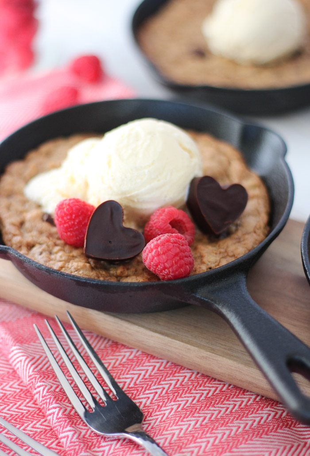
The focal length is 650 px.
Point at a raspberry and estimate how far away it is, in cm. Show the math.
Location: (168, 256)
Edges: (144, 247), (193, 266)
Size in the image = √((193 − 144)² + (266 − 247)²) = 53 px
True size ≈ 2.2 cm
Depth = focal length × true size ÷ size in the image = 650 × 2.2 ÷ 53 = 27.0 cm
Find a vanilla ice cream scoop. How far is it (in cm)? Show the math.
Location: (124, 170)
Edges: (25, 189), (199, 155)
Size in the image = √((199 − 25)² + (189 − 155)²) = 177 px
True size ≈ 8.6 cm
Depth = focal length × true size ÷ size in the image = 650 × 8.6 ÷ 177 = 31.6 cm
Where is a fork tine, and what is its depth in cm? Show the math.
Location: (62, 377)
Edges: (33, 325), (83, 418)
Size in the image = √((83 − 33)² + (418 − 325)²) = 106 px
True size ≈ 4.4 cm
Depth = focal length × true size ÷ size in the image = 650 × 4.4 ÷ 106 = 27.0 cm
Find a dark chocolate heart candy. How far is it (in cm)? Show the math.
Location: (111, 234)
Edges: (94, 210), (128, 258)
Size in the image = √((128 − 94)² + (258 − 210)²) = 59 px
True size ≈ 2.6 cm
Depth = focal length × true size ÷ size in the image = 650 × 2.6 ÷ 59 = 28.6 cm
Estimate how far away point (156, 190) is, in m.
0.311
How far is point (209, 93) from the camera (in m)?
0.412
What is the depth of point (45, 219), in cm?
31.8
